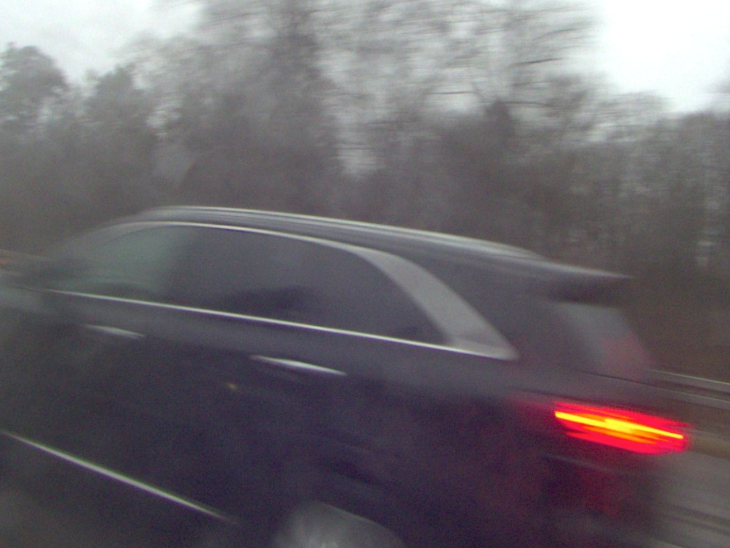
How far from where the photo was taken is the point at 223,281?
9.73 feet

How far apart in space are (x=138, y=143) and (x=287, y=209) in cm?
734

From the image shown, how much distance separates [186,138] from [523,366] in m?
22.1

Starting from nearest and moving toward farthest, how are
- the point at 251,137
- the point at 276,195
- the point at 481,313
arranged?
1. the point at 481,313
2. the point at 251,137
3. the point at 276,195

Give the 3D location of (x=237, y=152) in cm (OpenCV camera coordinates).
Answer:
(-423, -387, 2177)

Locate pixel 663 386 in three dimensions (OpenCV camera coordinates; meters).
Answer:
(0.94, 0.34, 2.16)

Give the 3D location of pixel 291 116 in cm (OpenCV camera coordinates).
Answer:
(-271, -560, 2432)

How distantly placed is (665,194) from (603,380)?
70 cm

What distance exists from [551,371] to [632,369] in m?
0.27

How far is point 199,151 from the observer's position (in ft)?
69.2

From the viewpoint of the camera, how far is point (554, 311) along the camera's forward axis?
2.29m

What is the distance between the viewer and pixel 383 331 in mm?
3003

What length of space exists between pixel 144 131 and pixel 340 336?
18680 millimetres

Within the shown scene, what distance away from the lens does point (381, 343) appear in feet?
9.50

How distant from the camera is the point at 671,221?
2.39m

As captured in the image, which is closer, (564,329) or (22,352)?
(564,329)

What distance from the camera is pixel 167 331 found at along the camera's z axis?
278cm

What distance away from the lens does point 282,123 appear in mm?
24191

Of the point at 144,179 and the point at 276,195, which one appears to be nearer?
the point at 144,179

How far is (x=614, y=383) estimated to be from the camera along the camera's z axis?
2135 mm

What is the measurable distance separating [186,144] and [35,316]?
793 inches

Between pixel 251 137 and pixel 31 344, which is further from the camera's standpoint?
pixel 251 137

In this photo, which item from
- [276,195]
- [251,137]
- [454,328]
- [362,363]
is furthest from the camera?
[276,195]
